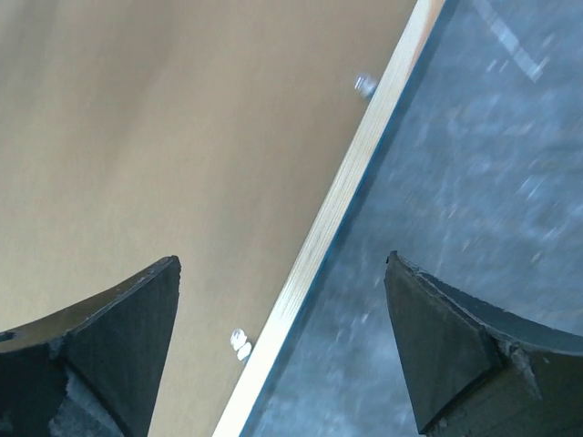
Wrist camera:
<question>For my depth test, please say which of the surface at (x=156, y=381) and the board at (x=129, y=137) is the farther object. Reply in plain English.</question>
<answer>I think the board at (x=129, y=137).</answer>
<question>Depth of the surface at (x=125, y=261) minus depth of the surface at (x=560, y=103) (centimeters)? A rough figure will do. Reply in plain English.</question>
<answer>4cm more distance.</answer>
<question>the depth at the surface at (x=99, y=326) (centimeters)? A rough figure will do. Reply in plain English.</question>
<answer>I'd estimate 8cm.</answer>
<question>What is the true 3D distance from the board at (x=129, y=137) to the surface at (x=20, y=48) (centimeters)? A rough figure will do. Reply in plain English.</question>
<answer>Looks like 12cm.</answer>
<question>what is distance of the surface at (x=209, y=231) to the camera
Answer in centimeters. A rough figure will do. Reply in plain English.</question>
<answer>26cm from the camera.</answer>
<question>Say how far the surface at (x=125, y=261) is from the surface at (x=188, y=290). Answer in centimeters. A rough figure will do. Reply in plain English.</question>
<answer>5cm or so.</answer>
